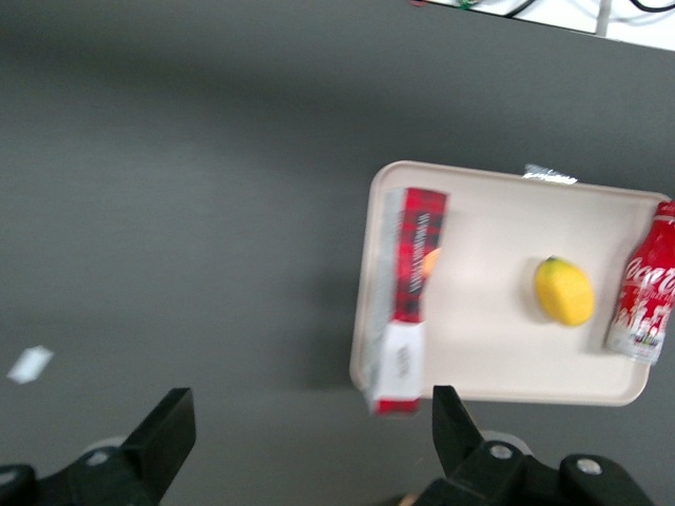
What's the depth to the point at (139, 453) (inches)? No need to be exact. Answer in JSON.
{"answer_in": 4}

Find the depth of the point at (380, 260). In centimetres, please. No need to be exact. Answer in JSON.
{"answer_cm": 46}

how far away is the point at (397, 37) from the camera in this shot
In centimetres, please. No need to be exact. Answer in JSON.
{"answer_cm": 44}

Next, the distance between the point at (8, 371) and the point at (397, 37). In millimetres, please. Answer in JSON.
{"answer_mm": 545}

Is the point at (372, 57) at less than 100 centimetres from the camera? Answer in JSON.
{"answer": true}

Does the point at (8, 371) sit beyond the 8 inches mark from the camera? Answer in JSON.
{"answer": true}

